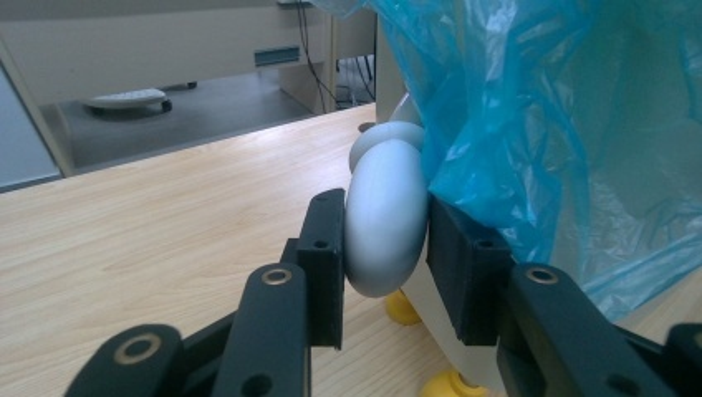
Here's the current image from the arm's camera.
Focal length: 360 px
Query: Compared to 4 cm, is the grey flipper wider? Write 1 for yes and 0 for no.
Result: 0
